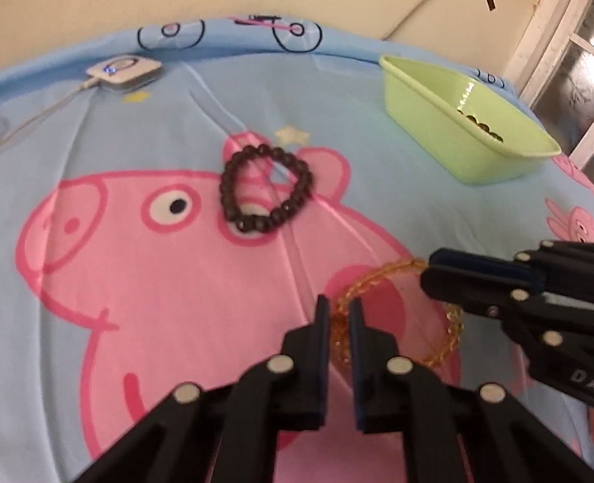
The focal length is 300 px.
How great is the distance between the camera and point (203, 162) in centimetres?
18.0

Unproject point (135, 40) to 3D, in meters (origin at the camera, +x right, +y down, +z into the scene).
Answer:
(-0.191, -0.220, 0.247)

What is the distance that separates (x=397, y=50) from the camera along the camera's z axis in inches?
14.64

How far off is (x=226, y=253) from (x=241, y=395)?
8.3 centimetres

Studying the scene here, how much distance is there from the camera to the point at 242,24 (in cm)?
28.3

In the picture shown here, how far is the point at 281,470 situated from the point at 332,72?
372 mm

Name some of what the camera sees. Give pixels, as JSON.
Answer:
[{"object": "amber glass-bead bracelet", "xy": [450, 333]}]

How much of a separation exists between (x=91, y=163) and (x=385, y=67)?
25.3 cm

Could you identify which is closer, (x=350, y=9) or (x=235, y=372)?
(x=235, y=372)

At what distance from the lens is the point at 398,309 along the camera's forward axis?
0.450 ft

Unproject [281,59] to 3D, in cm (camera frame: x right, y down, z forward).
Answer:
(-2.4, -21.3, 30.9)

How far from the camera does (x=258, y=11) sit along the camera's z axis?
30.4 centimetres

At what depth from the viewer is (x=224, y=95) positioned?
0.239 metres

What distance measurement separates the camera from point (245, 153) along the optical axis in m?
0.184

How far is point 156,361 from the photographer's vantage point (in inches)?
4.12

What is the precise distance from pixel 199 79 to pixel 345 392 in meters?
0.288

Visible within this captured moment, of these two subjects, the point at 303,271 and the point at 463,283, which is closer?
the point at 463,283

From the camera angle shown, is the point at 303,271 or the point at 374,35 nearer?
the point at 303,271
